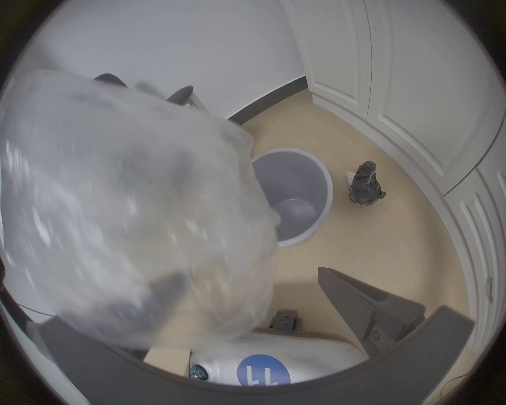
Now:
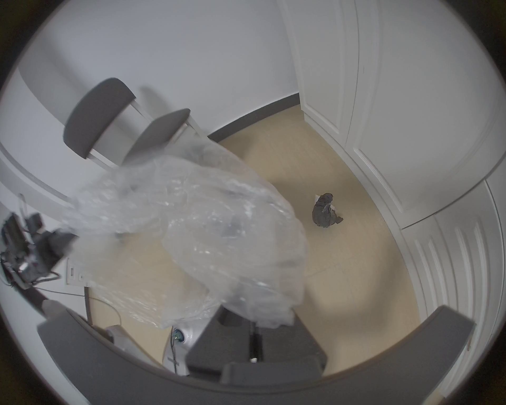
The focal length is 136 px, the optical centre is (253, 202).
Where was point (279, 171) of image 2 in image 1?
hidden
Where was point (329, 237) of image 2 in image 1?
[371, 218]
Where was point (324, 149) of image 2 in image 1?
[342, 126]
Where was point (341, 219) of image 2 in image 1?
[383, 193]
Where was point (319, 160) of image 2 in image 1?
[341, 137]
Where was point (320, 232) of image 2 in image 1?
[362, 214]
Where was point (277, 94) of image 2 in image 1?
[281, 80]
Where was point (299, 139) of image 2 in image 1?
[313, 120]
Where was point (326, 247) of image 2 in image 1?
[370, 231]
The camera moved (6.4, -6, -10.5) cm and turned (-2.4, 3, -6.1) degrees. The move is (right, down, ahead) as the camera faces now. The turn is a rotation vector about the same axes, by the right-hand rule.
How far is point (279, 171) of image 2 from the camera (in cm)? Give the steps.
Same point in image 1: hidden, so can't triangulate
Estimated depth ≈ 68.4 cm
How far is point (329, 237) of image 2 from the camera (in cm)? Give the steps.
Same point in image 1: (371, 218)
Lens distortion: too large to triangulate
Estimated depth ≈ 48.7 cm
